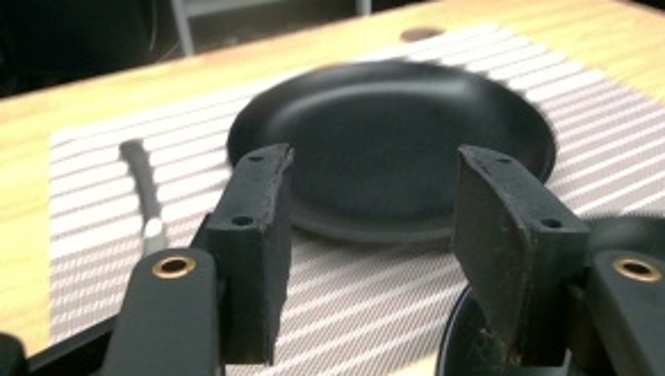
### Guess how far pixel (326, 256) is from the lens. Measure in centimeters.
27.7 cm.

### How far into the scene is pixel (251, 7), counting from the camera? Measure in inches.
82.5 in.

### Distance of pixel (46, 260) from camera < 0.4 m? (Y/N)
Y.

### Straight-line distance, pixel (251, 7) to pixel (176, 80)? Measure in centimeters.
177.9 cm.

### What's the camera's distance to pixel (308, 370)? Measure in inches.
8.9 in.

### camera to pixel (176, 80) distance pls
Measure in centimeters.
46.4 cm.

